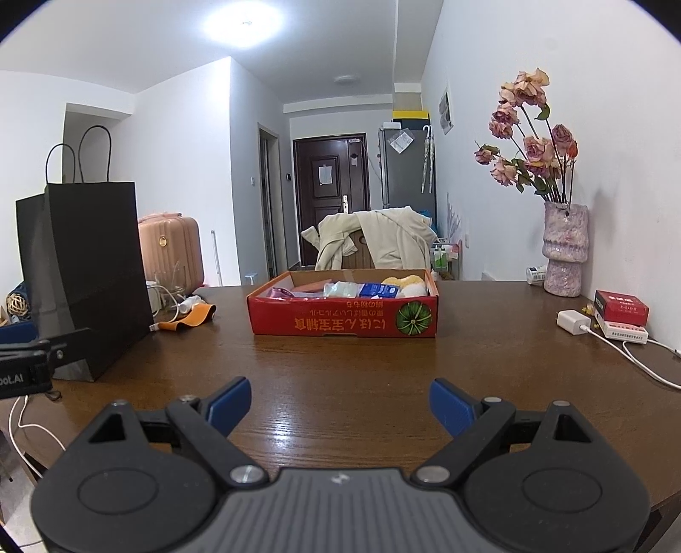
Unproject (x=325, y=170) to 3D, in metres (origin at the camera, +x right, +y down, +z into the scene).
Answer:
(-0.276, -2.147, 4.662)

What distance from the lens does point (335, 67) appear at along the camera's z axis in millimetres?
2931

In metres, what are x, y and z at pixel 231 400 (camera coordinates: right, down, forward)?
(-0.042, 0.035, 0.110)

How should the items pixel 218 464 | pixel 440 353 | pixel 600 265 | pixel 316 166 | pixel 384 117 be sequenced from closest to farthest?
pixel 218 464
pixel 440 353
pixel 600 265
pixel 384 117
pixel 316 166

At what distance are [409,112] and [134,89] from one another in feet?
10.411

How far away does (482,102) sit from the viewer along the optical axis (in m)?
1.274

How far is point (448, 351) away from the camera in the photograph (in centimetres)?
46.0

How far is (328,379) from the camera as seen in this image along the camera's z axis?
0.406 metres

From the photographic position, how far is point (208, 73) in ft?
7.829

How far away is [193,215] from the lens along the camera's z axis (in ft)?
9.500

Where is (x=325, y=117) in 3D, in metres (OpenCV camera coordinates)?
(-0.275, -2.981, 4.326)

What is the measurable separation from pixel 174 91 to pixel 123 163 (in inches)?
40.87

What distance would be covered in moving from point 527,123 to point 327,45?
2.605 metres

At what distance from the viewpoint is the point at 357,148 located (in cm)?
448.3

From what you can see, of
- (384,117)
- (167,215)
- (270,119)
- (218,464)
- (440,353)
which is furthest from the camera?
(384,117)

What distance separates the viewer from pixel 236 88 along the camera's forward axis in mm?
2595

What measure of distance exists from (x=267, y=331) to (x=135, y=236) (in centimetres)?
35.3

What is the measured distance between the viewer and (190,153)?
268.9 cm

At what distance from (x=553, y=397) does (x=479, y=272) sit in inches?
60.81

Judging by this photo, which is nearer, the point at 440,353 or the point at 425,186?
the point at 440,353

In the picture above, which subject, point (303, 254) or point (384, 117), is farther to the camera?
point (303, 254)

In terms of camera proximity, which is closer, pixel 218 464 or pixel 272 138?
pixel 218 464

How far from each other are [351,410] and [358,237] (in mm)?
1136
